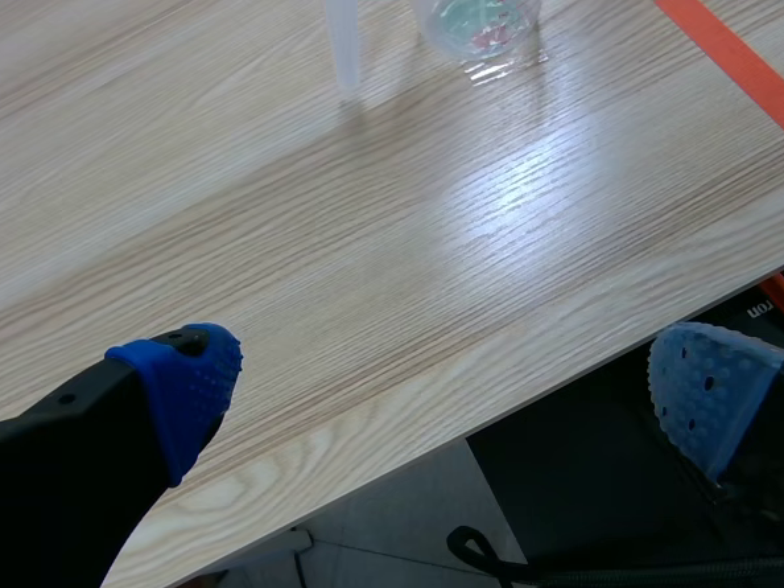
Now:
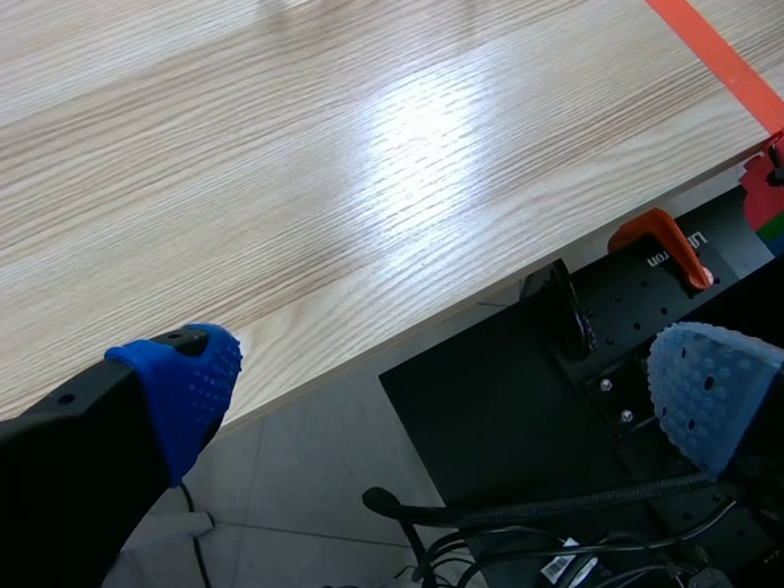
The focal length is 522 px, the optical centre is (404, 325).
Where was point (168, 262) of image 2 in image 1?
[262, 359]
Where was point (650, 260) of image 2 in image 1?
[750, 311]
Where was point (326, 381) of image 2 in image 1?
[399, 473]
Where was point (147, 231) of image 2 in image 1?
[245, 330]
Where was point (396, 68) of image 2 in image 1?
[466, 164]
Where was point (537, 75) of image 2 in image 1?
[607, 164]
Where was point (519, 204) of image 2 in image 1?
[586, 300]
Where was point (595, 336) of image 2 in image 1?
hidden
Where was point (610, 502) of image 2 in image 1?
[700, 577]
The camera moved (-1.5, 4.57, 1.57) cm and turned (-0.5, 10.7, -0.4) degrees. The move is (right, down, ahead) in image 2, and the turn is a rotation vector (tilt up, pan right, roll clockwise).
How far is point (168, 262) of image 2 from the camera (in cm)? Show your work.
Same point in image 1: (262, 359)
Lens distortion: small
With the camera's turn undone = (262, 359) rotated by (0.5, -10.7, 0.4) degrees = (150, 355)
Parallax in y = 355 - 262 = 93 px
Pixels from centre = 355 - 325 = 30 px
Depth = (focal length × move down - pixels from centre × move ahead) / parallax = (522 × 4.57 - 30 × 1.57) / 93 = (2385.54 - 47.1) / 93 = 2338.44 / 93 = 25.1 cm
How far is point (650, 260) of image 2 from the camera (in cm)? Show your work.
Same point in image 1: (750, 311)
Lens distortion: small
With the camera's turn undone = (750, 311) rotated by (0.5, -10.7, 0.4) degrees = (624, 310)
Parallax in y = 310 - 260 = 50 px
Pixels from centre = 310 - 325 = -15 px
Depth = (focal length × move down - pixels from centre × move ahead) / parallax = (522 × 4.57 - (-15) × 1.57) / 50 = (2385.54 - (-23.55)) / 50 = 2409.09 / 50 = 48.2 cm
